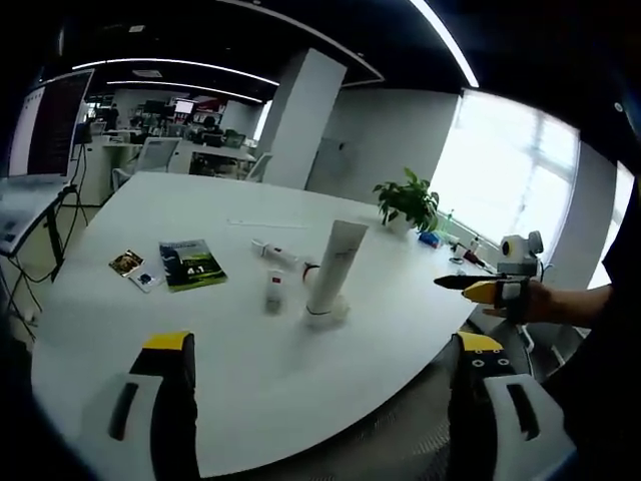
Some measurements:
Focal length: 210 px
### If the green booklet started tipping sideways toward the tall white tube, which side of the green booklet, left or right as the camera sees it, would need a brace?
right

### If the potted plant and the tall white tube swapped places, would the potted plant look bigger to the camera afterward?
yes

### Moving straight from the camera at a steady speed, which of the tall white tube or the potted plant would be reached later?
the potted plant

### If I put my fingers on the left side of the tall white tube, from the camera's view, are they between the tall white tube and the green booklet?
yes

